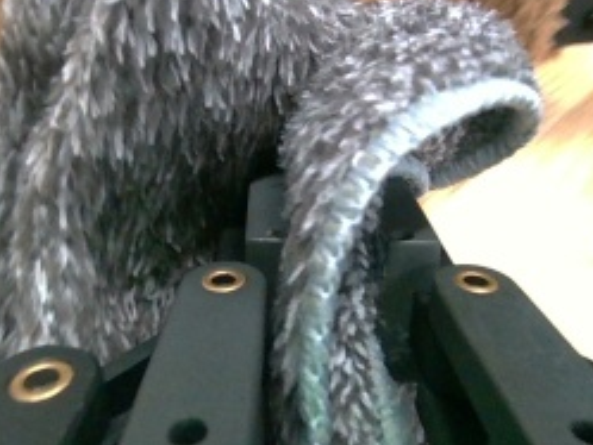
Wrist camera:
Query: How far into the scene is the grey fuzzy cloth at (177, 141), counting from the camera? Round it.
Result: 0.09 meters.
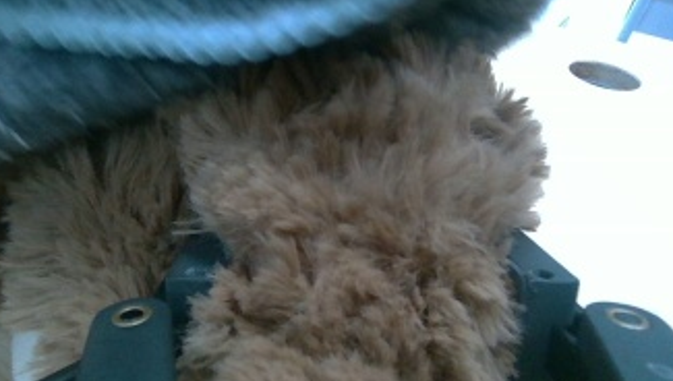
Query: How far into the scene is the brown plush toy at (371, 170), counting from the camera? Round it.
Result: 0.08 meters.
